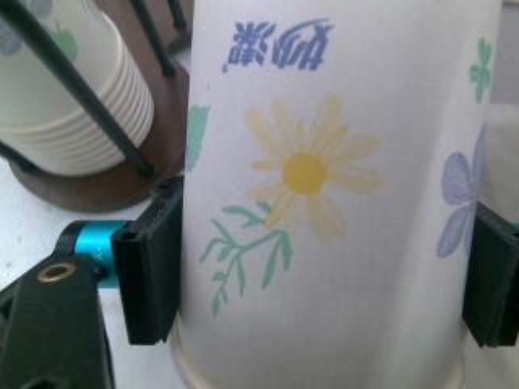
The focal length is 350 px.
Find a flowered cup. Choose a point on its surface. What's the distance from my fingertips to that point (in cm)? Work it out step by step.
Where the fingertips would meet: at (307, 218), depth ~ 11.4 cm
Flowered cup: at (315, 170), depth ~ 4.7 cm
Forward = object depth - fingertip depth = 4.7 - 11.4 = -6.7 cm
Right of the fingertips ~ -0.5 cm
Down from the fingertips ~ -1.1 cm
Distance = sqrt(forward**2 + right**2 + down**2) = sqrt((-6.7)**2 + (-0.5)**2 + (-1.1)**2) = 6.8 cm
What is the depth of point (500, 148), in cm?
32.7
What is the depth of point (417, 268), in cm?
5.0
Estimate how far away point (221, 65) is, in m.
0.051
